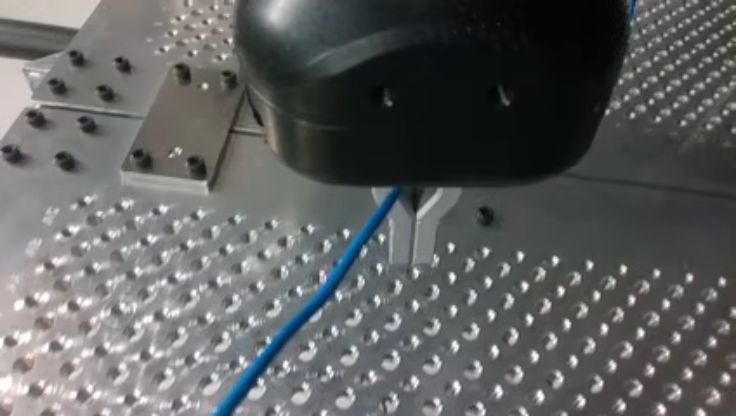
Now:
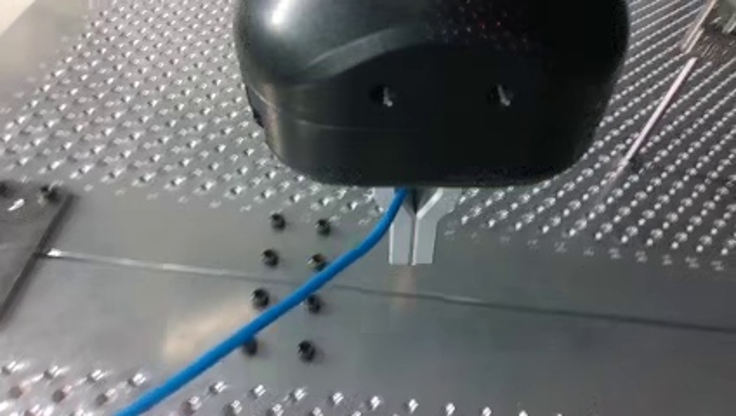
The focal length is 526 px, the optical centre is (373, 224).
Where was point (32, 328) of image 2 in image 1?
[241, 190]
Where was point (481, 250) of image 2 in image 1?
[626, 140]
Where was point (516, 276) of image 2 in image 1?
[662, 163]
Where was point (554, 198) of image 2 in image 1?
[687, 97]
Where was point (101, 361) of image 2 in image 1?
[308, 218]
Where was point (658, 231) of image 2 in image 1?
out of view
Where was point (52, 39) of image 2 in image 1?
out of view
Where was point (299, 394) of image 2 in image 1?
[484, 252]
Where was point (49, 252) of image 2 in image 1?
[239, 129]
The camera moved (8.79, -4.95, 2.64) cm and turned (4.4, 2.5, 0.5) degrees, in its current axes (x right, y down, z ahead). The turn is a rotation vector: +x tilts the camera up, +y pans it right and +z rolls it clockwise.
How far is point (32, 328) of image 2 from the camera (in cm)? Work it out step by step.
In image 1: (241, 190)
Lens distortion: small
With the camera's turn undone = (241, 190) rotated by (-4.4, -2.5, -0.5) degrees = (216, 232)
Disparity in x = 216 − 32 = 184 px
Pixels from centre = 216 − 373 = -157 px
Depth = (focal length × move right − pixels from centre × move ahead) ÷ disparity = (526 × 8.79 − (-157) × 2.64) ÷ 184 = (4623.54 − (-414.48)) ÷ 184 = 5038.02 ÷ 184 = 27.4 cm
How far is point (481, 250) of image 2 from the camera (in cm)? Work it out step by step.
In image 1: (626, 140)
Lens distortion: small
With the camera's turn undone = (626, 140) rotated by (-4.4, -2.5, -0.5) degrees = (596, 180)
Disparity in x = 596 − 481 = 115 px
Pixels from centre = 596 − 373 = 223 px
Depth = (focal length × move right − pixels from centre × move ahead) ÷ disparity = (526 × 8.79 − 223 × 2.64) ÷ 115 = (4623.54 − 588.72) ÷ 115 = 4034.82 ÷ 115 = 35.1 cm
